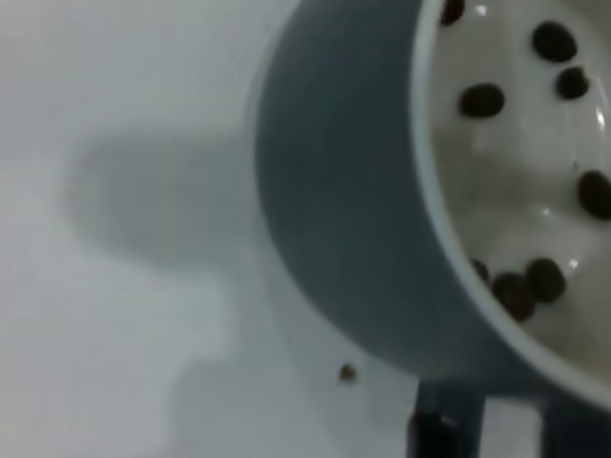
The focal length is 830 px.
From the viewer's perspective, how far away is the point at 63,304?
0.182m

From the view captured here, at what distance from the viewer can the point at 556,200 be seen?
210 millimetres

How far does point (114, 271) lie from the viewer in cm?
18.4

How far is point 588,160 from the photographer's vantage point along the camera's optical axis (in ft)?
0.697

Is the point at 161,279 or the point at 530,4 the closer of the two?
the point at 161,279

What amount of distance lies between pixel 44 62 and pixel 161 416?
8.2 cm

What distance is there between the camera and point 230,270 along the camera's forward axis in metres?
0.190

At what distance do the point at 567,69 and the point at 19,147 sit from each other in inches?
5.19

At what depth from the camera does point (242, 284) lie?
7.51 inches

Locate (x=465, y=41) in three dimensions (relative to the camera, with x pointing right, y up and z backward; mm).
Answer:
(39, 45, -204)

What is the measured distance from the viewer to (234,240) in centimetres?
19.0

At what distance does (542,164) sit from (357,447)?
0.273ft

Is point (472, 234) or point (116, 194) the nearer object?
point (116, 194)

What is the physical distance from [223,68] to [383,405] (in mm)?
87

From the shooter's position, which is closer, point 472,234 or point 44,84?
point 44,84

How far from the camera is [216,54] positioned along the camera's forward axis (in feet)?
0.616

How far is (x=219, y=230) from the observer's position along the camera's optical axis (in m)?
0.189

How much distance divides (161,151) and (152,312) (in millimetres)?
36

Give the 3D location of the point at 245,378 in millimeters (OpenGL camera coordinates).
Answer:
(-14, -35, -192)

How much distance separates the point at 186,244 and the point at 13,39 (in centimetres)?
5.7

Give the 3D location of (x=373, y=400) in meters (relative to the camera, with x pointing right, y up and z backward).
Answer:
(0.016, -0.041, -0.199)
